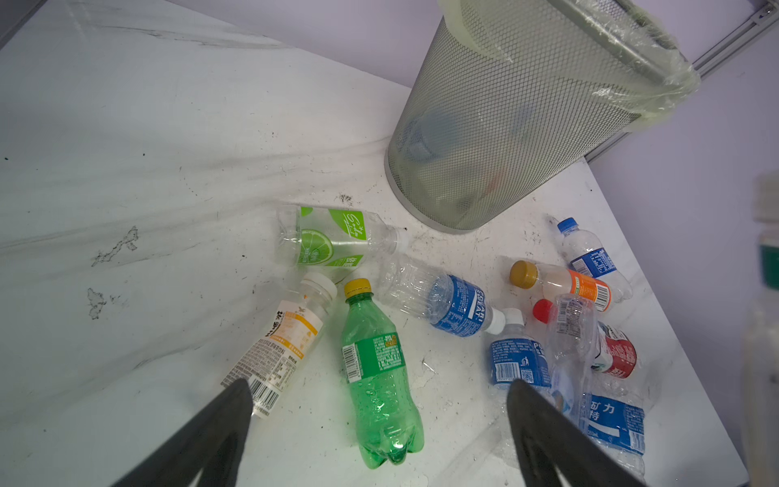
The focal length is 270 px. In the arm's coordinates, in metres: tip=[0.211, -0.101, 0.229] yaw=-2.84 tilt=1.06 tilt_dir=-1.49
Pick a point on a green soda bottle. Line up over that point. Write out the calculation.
Green soda bottle: at (390, 435)
Spot straight below the gripper: (298, 414)
Offset right in the picture ≈ 0.073 m
Offset up in the picture ≈ -0.015 m
Picture right, in the arm's axes = (cos(yaw), sin(yaw)) = (cos(-2.84), sin(-2.84)) = (-0.955, -0.297)
Picture up, in the arm's axes = (-sin(yaw), cos(yaw)) = (0.297, -0.955)
Move = offset right · picture right + offset up · picture up = 0.073 · (-0.955, -0.297) + (-0.015) · (0.297, -0.955) = (-0.074, -0.007) m
Goal = tip + move = (0.211, -0.101) + (-0.074, -0.007) = (0.137, -0.108) m
Length of the move = √((-0.074)² + (-0.007)²) = 0.074 m
Lined up to begin with (within 0.02 m)? 0.074 ≥ 0.02, so no
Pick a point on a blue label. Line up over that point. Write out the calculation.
Blue label: at (615, 427)
Spot straight below the gripper: (298, 414)
Offset right in the picture ≈ 0.362 m
Offset up in the picture ≈ -0.013 m
Picture right, in the arm's axes = (cos(yaw), sin(yaw)) = (cos(-2.84), sin(-2.84)) = (-0.955, -0.297)
Picture up, in the arm's axes = (-sin(yaw), cos(yaw)) = (0.297, -0.955)
Move = offset right · picture right + offset up · picture up = 0.362 · (-0.955, -0.297) + (-0.013) · (0.297, -0.955) = (-0.350, -0.095) m
Goal = tip + move = (0.211, -0.101) + (-0.350, -0.095) = (-0.139, -0.196) m
Length of the move = √((-0.350)² + (-0.095)²) = 0.363 m
Lined up to begin with (within 0.02 m)? 0.363 ≥ 0.02, so no
